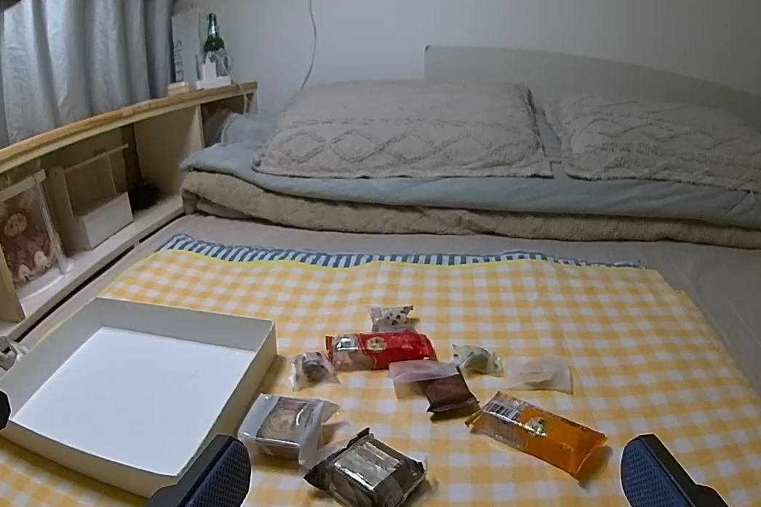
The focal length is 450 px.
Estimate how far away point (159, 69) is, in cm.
110.0
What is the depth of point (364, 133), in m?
0.996
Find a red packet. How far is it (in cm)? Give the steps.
Position in the image: (351, 351)
Edge pixels: (327, 353), (433, 348)
Apparent size = √((433 - 327)² + (353 - 348)²) = 106 px
Physical size ≈ 12.6 cm
Distance from the camera = focal length · physical size / apparent size = 450 · 12.6 / 106 = 53.5 cm
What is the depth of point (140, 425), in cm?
40.2
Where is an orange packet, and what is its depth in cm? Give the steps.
Position in the image: (516, 423)
Edge pixels: (527, 453), (545, 409)
Apparent size = √((545 - 527)² + (453 - 409)²) = 48 px
Physical size ≈ 4.5 cm
Distance from the camera = focal length · physical size / apparent size = 450 · 4.5 / 48 = 42.2 cm
